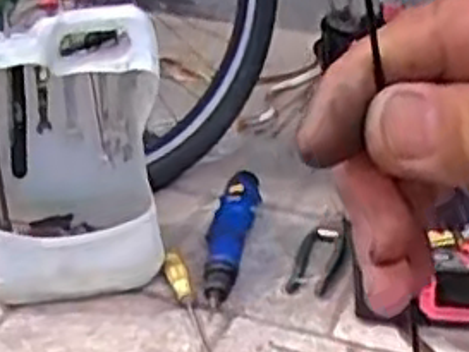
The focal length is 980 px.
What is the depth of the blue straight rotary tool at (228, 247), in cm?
130.2
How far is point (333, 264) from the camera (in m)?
1.318
